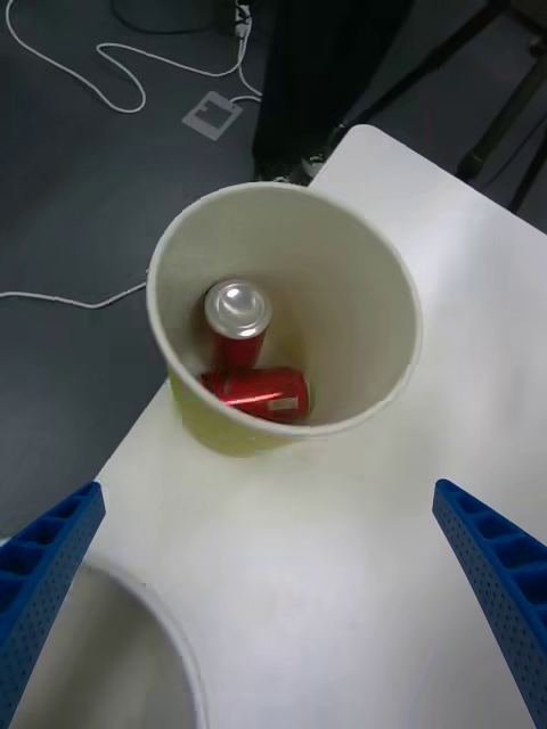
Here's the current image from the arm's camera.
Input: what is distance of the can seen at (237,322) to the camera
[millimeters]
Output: Close to 414 mm.
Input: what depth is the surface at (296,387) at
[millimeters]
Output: Around 460 mm.
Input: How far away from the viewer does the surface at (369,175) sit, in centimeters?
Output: I'd say 74.3 cm.
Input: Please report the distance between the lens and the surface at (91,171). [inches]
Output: Approximately 58.5 in.
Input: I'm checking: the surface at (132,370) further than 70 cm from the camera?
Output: Yes
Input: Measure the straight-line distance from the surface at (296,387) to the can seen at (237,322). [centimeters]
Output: Looks like 9.6 cm.
